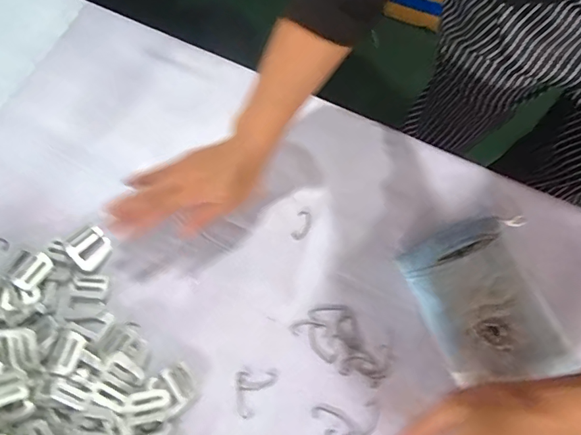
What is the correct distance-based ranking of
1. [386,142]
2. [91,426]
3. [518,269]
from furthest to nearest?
[386,142]
[518,269]
[91,426]

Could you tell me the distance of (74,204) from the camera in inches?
17.61

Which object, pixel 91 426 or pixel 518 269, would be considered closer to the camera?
pixel 91 426

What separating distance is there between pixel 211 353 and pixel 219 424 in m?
0.063

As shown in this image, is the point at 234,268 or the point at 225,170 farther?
the point at 234,268

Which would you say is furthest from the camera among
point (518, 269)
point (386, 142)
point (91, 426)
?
point (386, 142)

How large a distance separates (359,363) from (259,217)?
6.92 inches

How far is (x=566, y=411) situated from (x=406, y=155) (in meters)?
0.287

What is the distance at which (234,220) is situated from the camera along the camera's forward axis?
0.445 m

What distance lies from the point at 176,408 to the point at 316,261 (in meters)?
0.192

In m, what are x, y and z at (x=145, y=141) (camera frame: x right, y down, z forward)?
(-0.167, -0.087, 0.481)

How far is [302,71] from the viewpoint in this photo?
372 millimetres

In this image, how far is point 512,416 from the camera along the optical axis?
28.7cm

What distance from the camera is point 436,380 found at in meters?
0.398

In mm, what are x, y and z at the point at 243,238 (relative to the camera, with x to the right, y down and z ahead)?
(-49, 22, 442)

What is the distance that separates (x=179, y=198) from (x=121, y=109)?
17.4cm

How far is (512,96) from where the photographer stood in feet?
1.909

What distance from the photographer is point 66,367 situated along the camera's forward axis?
1.242 feet

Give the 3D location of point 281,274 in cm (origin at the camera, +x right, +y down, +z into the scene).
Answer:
(-1.0, 5.8, 43.4)

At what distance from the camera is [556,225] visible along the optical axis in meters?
0.464

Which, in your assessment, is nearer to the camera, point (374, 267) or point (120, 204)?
point (120, 204)

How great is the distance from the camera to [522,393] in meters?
0.295

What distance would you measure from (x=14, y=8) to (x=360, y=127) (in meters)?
0.460
